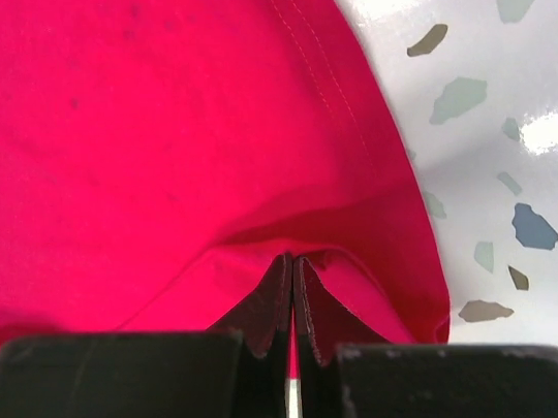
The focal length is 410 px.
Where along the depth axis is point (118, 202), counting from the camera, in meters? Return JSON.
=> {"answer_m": 0.225}
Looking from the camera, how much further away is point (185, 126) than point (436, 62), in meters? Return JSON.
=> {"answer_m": 0.050}
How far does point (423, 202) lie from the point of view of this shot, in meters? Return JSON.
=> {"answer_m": 0.157}
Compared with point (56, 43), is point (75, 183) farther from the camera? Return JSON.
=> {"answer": true}
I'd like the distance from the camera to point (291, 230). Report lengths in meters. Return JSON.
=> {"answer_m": 0.186}
